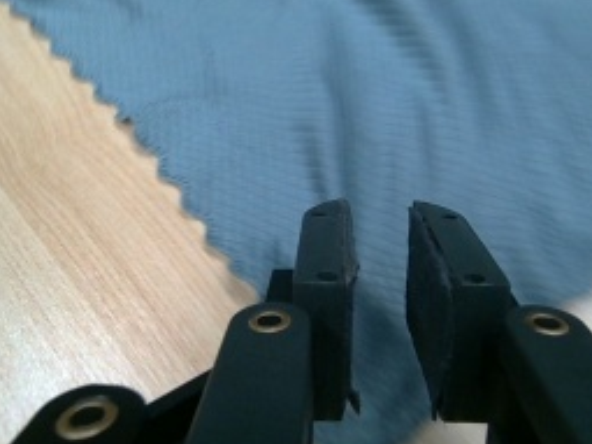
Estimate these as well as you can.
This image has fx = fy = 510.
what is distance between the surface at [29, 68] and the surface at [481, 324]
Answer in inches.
6.3 inches.
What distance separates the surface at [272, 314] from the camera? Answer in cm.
7.4 centimeters.
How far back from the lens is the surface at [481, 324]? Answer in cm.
7.4 centimeters.
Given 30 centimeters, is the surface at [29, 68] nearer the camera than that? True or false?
True.
